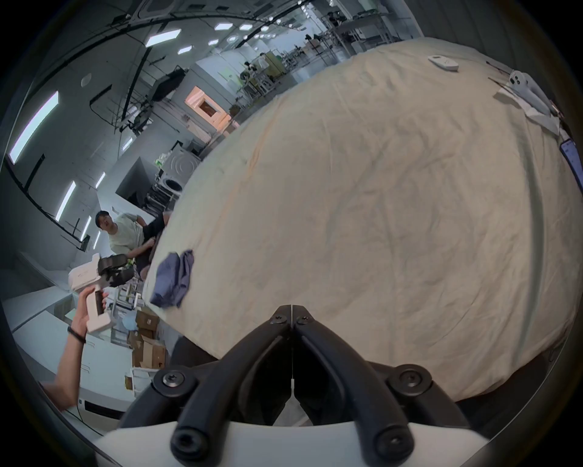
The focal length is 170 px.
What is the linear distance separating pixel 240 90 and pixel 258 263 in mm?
6985

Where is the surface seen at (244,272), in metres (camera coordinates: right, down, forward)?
(-0.078, 0.064, 0.273)

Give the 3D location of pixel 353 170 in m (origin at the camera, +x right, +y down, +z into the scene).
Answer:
(0.089, -0.090, 0.227)

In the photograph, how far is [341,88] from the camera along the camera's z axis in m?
0.38

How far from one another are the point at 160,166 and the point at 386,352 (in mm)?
3154

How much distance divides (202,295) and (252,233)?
184 mm

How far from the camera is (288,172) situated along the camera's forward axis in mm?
325

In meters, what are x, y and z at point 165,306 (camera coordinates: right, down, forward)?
(-0.417, 0.241, 0.437)

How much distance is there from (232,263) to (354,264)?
0.22m

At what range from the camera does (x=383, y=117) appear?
0.23m

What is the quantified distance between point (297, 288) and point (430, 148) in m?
0.26

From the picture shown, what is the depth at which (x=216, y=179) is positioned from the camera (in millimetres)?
622

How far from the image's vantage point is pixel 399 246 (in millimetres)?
150

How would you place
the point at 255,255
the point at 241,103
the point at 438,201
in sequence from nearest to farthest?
1. the point at 438,201
2. the point at 255,255
3. the point at 241,103

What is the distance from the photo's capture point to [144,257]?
4.761ft

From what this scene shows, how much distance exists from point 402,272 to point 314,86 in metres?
0.73

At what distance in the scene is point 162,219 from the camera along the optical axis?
165.3 cm

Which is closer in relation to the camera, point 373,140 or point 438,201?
point 438,201

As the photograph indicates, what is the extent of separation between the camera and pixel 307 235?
229mm

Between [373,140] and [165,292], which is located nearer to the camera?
[373,140]

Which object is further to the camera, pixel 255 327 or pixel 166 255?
pixel 166 255

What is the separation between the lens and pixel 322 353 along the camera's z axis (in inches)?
2.42

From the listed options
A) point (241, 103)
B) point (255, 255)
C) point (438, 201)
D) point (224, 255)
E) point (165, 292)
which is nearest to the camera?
point (438, 201)
